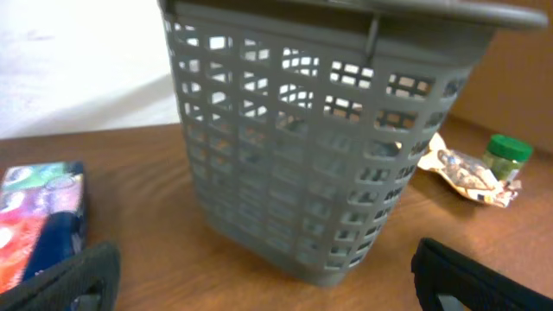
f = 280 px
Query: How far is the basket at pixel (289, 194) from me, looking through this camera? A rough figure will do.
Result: It's 10 in away.
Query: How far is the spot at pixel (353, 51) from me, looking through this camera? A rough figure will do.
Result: It's 6 in away.
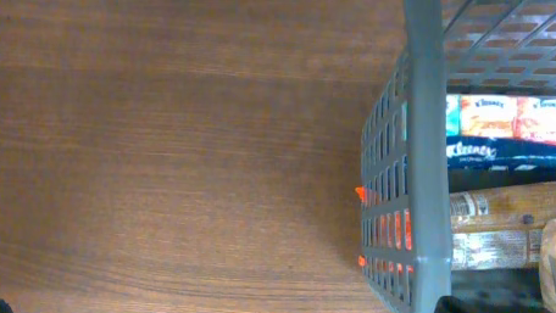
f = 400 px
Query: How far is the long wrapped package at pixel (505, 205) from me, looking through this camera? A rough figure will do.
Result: It's 16 in away.
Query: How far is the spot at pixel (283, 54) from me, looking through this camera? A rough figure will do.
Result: It's 20 in away.
